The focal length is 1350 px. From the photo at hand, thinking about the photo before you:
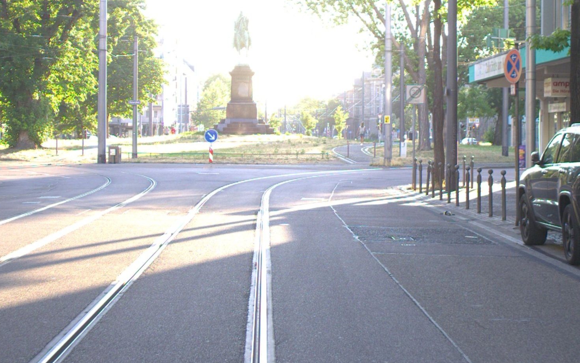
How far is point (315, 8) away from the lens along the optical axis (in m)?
74.4

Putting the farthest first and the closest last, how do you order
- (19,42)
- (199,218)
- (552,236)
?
(19,42) → (199,218) → (552,236)

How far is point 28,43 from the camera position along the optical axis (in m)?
78.5

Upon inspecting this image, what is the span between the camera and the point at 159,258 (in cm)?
1696

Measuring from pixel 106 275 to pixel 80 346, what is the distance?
4.68 metres

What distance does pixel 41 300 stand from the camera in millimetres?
12558

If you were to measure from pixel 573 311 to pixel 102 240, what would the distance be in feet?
29.4

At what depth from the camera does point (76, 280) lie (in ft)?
46.7

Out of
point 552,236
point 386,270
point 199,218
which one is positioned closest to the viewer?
point 386,270

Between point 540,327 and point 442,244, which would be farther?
point 442,244

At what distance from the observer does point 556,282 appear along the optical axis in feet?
49.3

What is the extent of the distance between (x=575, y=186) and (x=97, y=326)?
820 centimetres

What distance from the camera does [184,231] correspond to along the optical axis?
22030 millimetres

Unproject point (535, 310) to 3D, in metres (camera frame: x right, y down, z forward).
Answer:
(2.26, 1.18, 12.50)

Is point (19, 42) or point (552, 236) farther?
point (19, 42)

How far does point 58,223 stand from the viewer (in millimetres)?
22898

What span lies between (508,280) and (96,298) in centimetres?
483

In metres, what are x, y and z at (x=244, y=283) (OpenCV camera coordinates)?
(-0.48, 1.07, 14.24)

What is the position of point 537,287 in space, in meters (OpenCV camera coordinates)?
(2.65, 1.12, 14.49)

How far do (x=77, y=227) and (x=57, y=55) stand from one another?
57674 millimetres

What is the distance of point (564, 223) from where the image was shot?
60.0 feet

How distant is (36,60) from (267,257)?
63114mm

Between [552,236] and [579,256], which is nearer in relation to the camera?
[579,256]
